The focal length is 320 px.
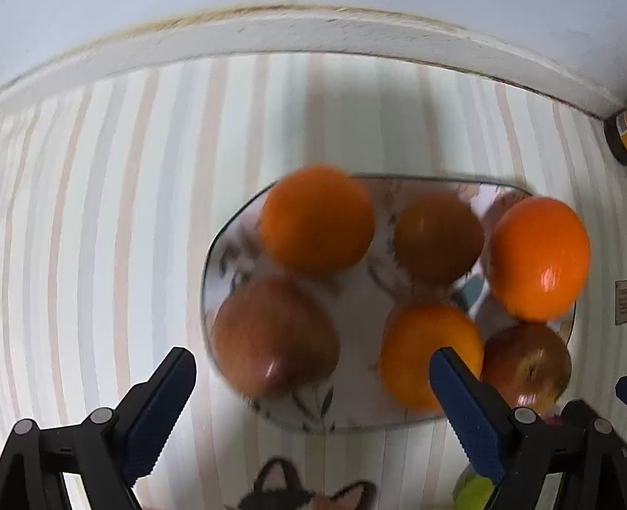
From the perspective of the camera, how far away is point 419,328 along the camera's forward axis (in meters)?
0.157

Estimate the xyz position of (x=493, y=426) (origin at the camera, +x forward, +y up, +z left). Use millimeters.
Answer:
(63, -44, -47)

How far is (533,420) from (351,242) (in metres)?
0.118

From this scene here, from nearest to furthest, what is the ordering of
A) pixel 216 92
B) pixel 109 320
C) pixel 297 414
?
1. pixel 297 414
2. pixel 109 320
3. pixel 216 92

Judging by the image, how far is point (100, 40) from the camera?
18.0 centimetres

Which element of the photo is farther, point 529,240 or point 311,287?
point 311,287

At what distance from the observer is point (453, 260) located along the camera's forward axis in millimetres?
157

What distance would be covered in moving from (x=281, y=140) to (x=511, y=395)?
0.225 m

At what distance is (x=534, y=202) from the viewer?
0.158 m

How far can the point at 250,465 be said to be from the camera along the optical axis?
189 mm

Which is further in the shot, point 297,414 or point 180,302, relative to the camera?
point 180,302

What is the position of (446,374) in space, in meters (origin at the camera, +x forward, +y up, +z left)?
(0.096, -0.041, -0.046)

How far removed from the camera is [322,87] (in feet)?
0.741

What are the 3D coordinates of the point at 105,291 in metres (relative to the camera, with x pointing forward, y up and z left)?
(0.200, -0.027, 0.158)

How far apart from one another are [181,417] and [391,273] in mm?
182

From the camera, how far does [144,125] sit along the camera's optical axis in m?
0.217

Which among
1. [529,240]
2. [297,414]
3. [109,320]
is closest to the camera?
[529,240]

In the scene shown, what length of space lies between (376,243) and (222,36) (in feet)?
0.675

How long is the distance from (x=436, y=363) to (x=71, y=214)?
0.912 feet

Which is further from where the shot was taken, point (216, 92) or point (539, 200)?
point (216, 92)

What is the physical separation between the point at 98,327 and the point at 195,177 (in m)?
0.138

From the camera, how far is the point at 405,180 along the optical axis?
191 mm

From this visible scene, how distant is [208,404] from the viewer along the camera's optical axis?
0.194 meters
